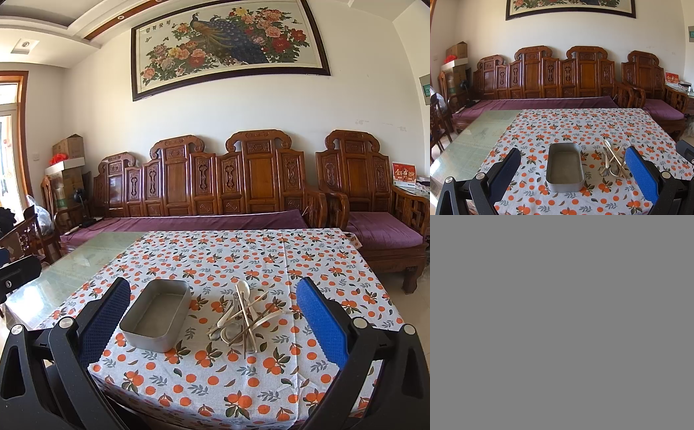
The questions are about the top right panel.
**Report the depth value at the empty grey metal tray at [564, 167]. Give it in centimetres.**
Around 46.7 cm.

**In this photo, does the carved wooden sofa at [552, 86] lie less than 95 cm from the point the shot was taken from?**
No.

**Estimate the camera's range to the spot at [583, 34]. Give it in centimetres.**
Around 146.7 cm.

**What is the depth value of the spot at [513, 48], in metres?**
Depth: 1.598 m.

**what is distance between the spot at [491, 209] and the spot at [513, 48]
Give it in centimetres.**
Just about 190.3 cm.

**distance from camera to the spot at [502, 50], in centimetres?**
I'd say 161.4 cm.

